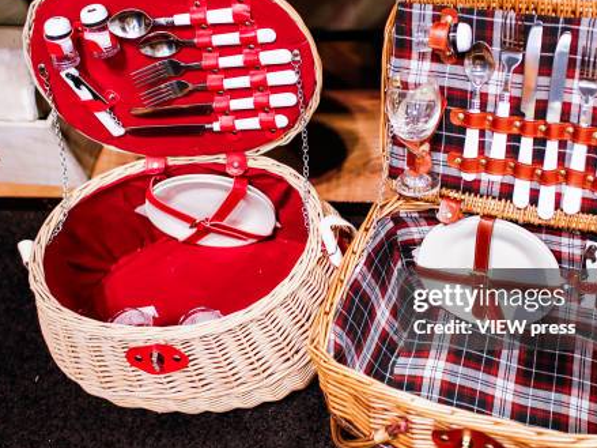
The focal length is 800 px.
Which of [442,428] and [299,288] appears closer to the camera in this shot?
[442,428]

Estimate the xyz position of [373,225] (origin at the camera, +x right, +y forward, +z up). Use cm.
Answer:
(12, 132, 0)

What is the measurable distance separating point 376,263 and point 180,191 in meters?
0.43

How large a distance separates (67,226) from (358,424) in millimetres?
666

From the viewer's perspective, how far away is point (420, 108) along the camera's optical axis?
1.24 metres

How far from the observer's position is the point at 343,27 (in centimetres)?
213

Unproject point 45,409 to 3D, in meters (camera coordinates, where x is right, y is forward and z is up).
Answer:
(-0.49, 1.56, -0.36)

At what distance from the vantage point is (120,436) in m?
1.50

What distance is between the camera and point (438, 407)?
1055 mm

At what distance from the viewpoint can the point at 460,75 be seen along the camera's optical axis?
4.04 feet

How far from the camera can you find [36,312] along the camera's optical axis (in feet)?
5.66

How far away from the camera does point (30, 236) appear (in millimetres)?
1869

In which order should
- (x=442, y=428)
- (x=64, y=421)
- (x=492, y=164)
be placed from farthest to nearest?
(x=64, y=421) > (x=492, y=164) > (x=442, y=428)

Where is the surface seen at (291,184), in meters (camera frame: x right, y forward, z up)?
(-0.01, 1.47, 0.07)

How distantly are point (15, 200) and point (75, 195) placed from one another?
0.50m

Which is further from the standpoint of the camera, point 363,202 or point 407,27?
point 363,202

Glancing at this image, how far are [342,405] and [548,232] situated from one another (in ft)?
1.53

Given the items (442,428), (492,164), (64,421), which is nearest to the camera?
(442,428)

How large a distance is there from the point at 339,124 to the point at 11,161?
743 millimetres

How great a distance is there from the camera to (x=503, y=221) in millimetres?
1331

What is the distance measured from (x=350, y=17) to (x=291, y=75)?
82 centimetres

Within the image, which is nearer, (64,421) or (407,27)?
(407,27)

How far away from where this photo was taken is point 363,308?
1.29m
